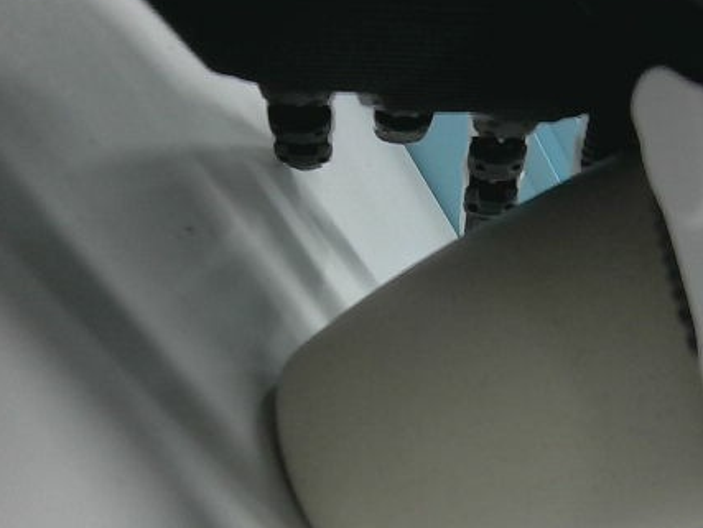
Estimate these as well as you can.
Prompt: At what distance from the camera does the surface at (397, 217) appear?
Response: 40.5 cm.

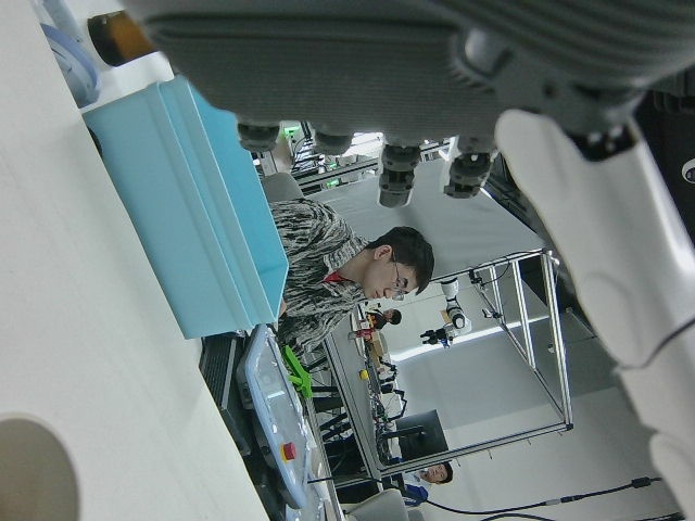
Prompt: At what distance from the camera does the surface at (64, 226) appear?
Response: 46.6 cm.

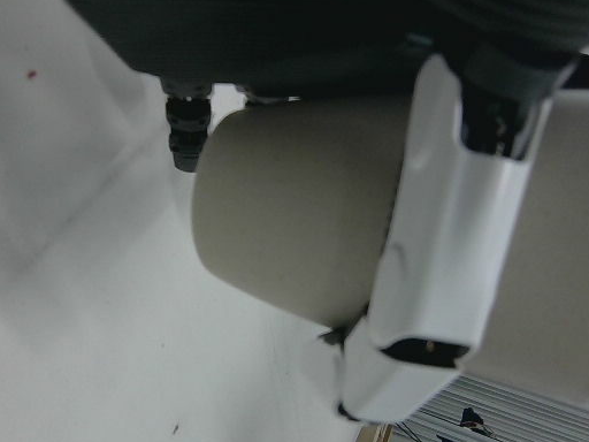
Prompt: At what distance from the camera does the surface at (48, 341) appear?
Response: 22.0 cm.

